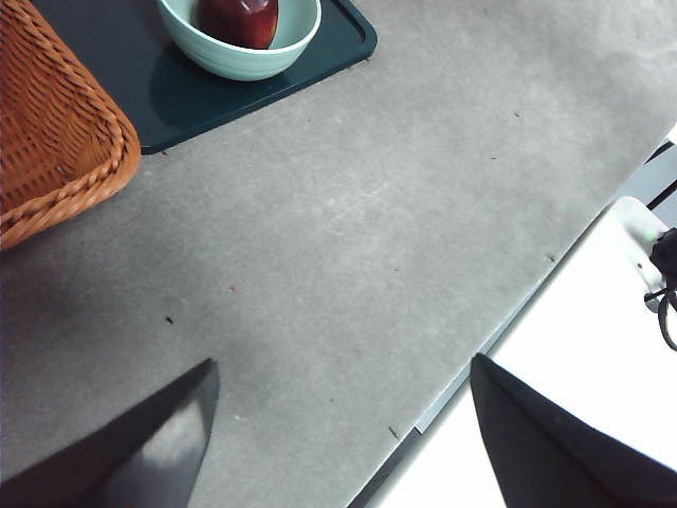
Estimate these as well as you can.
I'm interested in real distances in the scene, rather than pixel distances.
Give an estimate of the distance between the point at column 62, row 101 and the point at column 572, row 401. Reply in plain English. The straight-line distance between the point at column 62, row 101 and the point at column 572, row 401 is 404 millimeters.
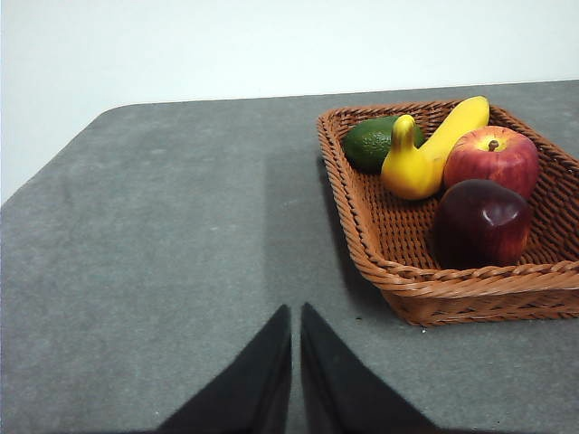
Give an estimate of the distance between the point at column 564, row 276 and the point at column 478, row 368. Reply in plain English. The straight-line distance between the point at column 564, row 276 and the point at column 478, row 368 is 72 millimeters.
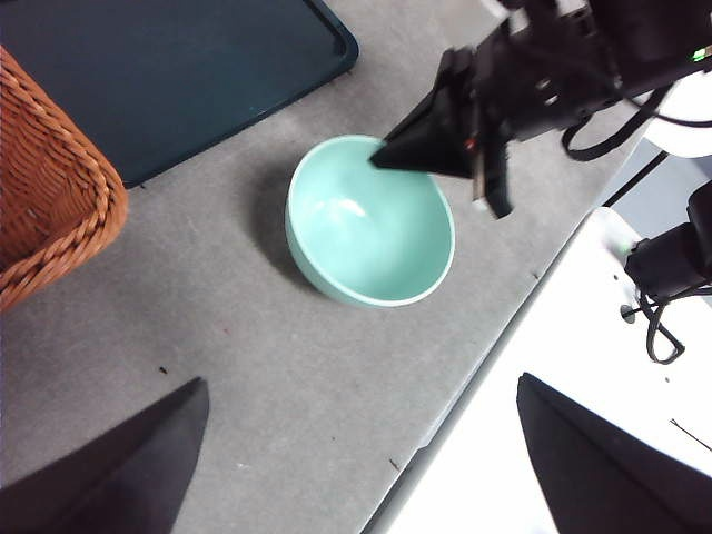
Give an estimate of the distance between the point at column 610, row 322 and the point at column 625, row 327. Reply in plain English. The straight-line distance between the point at column 610, row 322 and the point at column 625, row 327 is 20 millimeters.
